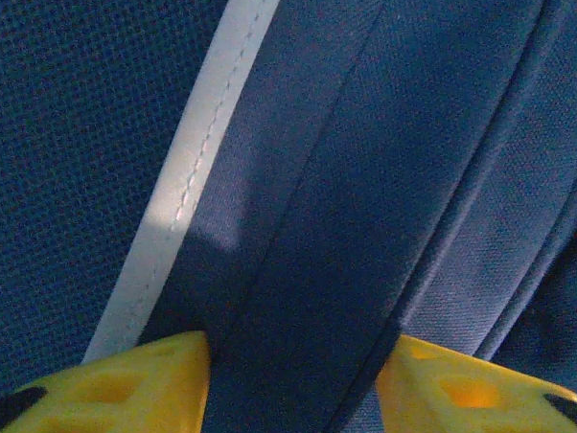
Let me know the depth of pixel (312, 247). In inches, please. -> 3.5 inches.
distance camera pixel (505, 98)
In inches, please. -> 3.4 inches.
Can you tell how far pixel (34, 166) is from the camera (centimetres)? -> 8.1 centimetres.
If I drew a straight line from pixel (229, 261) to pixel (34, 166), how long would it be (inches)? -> 1.9 inches.
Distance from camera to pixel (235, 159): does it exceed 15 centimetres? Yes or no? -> No.
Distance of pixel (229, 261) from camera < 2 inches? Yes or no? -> No.
